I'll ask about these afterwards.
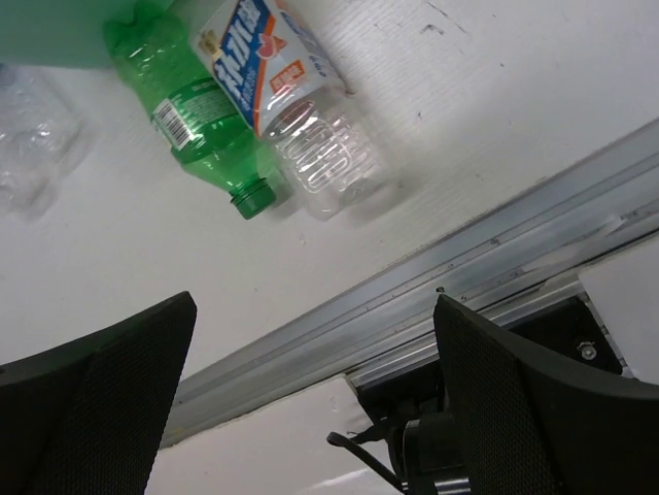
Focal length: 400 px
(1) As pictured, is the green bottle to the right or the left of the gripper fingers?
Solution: left
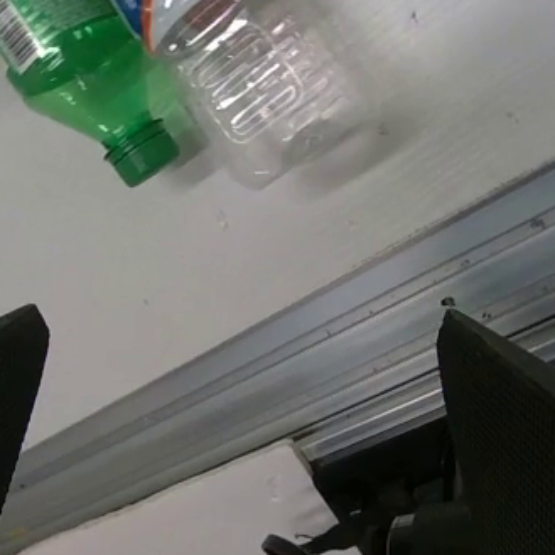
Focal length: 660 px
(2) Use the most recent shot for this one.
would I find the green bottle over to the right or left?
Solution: left
